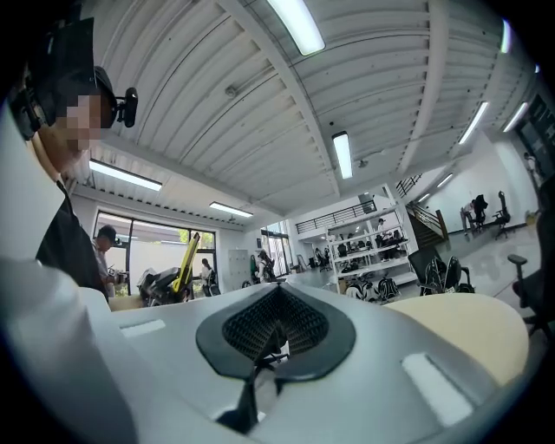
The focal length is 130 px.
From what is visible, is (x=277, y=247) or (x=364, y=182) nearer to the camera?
(x=364, y=182)

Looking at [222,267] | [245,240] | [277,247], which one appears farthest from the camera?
[277,247]

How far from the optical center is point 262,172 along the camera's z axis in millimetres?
2395

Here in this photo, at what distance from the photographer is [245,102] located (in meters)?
1.128

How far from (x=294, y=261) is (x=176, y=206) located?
5.694 m

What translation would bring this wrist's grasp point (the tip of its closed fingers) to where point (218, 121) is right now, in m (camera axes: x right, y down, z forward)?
(-0.731, -1.220, 1.161)

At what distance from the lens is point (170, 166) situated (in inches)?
61.26

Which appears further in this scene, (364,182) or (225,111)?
(364,182)

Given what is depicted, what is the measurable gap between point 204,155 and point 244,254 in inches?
137.28

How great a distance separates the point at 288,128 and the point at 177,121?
1.414 meters

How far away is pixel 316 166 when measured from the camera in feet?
8.108

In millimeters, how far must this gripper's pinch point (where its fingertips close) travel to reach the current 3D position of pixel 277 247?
6358

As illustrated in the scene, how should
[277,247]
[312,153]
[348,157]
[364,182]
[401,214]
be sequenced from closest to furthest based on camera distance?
[348,157], [312,153], [401,214], [364,182], [277,247]

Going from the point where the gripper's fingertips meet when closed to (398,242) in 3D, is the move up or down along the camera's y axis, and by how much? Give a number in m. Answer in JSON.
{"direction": "down", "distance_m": 0.479}

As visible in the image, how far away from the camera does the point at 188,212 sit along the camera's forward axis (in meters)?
3.346

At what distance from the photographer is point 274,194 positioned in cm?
320.2

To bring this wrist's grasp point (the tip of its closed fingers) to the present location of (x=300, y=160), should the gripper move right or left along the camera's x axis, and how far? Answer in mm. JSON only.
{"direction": "right", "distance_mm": 390}

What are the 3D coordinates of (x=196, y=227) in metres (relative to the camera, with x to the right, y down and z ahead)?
(-2.658, 0.278, 3.757)

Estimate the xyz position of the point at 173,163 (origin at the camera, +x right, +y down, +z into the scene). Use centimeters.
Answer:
(-163.7, -86.1, 160.5)

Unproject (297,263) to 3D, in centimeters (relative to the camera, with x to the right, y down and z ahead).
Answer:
(96.7, 233.8, 664.3)

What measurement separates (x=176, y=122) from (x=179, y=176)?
866 mm

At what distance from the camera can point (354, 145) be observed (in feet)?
6.426

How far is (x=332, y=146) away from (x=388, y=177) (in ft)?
7.841

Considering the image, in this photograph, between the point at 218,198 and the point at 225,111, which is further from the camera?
the point at 218,198

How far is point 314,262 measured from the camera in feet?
22.304

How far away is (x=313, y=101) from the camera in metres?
1.205

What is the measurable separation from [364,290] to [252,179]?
3283 mm
